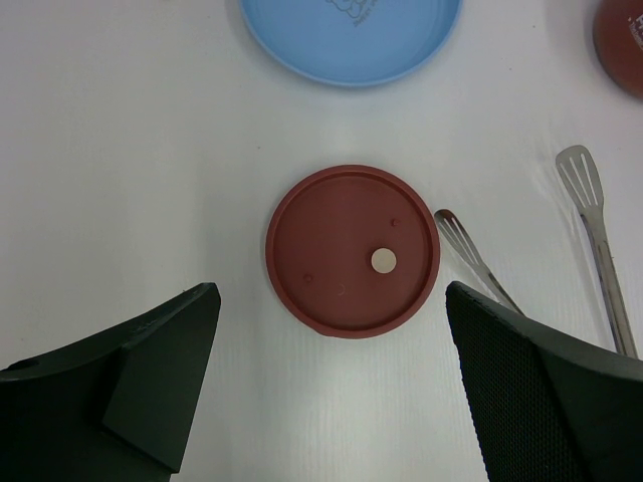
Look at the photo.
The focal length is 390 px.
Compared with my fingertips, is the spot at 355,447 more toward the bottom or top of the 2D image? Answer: bottom
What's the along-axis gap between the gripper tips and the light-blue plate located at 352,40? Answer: 28.4 cm
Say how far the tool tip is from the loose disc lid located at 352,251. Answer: 18.2 cm
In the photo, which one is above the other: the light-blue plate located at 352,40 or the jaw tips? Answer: the light-blue plate located at 352,40
